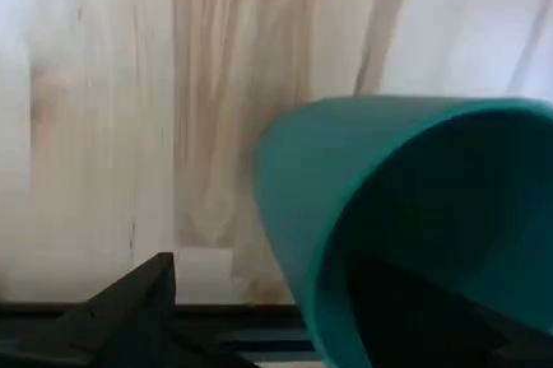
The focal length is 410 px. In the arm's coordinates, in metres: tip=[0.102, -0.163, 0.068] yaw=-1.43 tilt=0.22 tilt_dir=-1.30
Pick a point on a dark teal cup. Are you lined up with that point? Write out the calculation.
Dark teal cup: pixel (436, 206)
Spot straight below the gripper: (199, 172)
Error right in the picture ≈ 0.076 m
Error up in the picture ≈ 0.002 m
Picture right, in the arm's axes = (cos(yaw), sin(yaw)) = (cos(-1.43), sin(-1.43)) = (0.140, -0.990)
Picture up, in the arm's axes = (-sin(yaw), cos(yaw)) = (0.990, 0.140)
Move = error right × picture right + error up × picture up = 0.076 × (0.140, -0.990) + 0.002 × (0.990, 0.140) = (0.013, -0.075) m
Goal = tip + move = (0.102, -0.163) + (0.013, -0.075) = (0.115, -0.238) m
Distance to move = √(0.013² + (-0.075)²) = 0.076 m
Lined up (within 0.02 m)? 0.076 ≥ 0.02, so no
